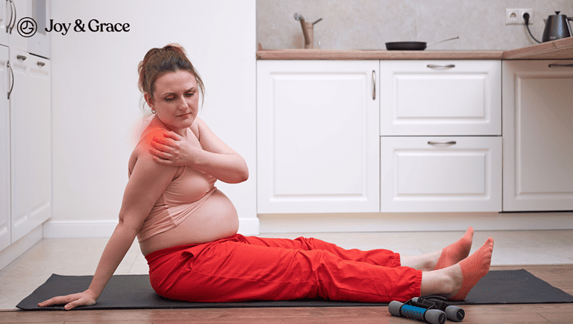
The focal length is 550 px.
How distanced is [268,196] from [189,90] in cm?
136

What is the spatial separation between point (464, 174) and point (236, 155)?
1.58 meters

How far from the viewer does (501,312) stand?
151 cm

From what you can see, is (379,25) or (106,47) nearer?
(106,47)

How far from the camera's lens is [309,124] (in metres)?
2.76

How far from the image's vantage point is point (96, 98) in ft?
8.81

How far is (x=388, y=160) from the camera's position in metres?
2.79

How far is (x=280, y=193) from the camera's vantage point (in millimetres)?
2773

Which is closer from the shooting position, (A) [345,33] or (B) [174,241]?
(B) [174,241]

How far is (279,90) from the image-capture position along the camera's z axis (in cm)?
275

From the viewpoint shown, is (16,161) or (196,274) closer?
(196,274)

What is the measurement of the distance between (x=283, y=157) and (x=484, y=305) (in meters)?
1.40

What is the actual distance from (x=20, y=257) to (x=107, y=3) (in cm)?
125

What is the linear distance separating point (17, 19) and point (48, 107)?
50 cm

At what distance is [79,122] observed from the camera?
2.69 m

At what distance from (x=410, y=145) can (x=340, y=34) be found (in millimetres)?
967

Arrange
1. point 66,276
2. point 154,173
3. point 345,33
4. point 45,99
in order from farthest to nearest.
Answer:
point 345,33
point 45,99
point 66,276
point 154,173

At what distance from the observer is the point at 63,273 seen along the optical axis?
6.53 ft

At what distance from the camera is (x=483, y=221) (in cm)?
287

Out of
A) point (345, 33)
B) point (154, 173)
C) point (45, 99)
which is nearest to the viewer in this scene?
point (154, 173)

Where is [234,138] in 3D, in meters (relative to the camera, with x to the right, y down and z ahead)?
(-0.26, -0.12, 2.73)

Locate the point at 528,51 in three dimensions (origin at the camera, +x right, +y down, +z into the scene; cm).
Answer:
(114, -52, 258)

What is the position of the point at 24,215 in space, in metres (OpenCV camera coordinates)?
(-1.10, 0.22, 2.30)
